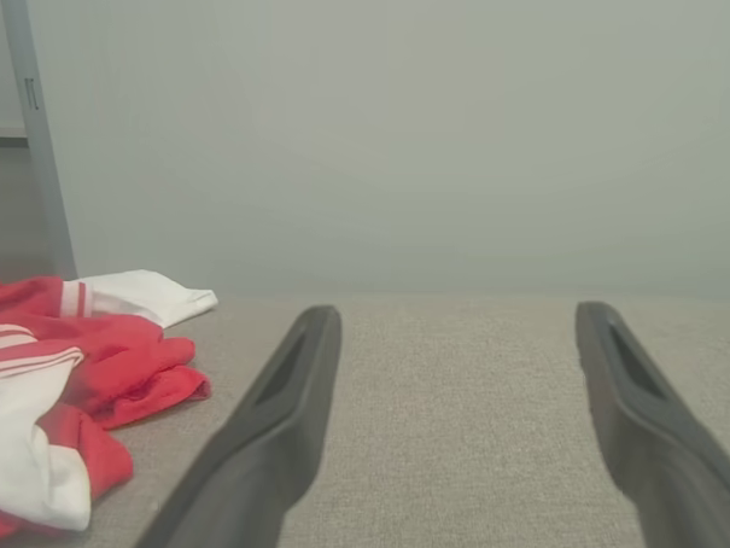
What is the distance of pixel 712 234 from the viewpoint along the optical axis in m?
0.778

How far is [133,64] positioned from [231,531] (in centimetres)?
76.5

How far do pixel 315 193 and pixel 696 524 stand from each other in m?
0.745

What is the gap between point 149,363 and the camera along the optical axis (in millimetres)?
373

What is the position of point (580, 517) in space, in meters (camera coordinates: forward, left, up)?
(0.268, -0.101, -0.116)

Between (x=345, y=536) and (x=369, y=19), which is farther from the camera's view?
(x=369, y=19)

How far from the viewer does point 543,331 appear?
439 millimetres

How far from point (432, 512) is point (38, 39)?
2.341 ft

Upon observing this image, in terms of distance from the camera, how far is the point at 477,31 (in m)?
0.697

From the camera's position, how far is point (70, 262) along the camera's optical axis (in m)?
0.843

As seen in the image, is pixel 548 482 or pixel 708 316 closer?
pixel 548 482

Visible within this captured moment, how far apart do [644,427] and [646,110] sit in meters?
0.757

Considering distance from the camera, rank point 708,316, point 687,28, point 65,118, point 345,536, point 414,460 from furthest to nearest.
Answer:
point 65,118
point 687,28
point 708,316
point 414,460
point 345,536

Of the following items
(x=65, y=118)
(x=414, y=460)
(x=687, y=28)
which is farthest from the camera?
(x=65, y=118)

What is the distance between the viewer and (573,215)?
77.9 cm

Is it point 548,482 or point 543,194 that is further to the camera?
point 543,194

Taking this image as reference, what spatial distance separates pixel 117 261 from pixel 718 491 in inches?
33.75

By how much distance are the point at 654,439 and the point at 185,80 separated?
0.754 m

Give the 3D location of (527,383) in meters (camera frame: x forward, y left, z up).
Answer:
(0.370, -0.104, -0.070)

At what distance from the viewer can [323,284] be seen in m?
0.838

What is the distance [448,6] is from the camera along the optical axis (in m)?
0.689

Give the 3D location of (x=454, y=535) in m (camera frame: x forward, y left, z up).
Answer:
(0.265, -0.040, -0.119)

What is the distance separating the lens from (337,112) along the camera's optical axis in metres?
0.745
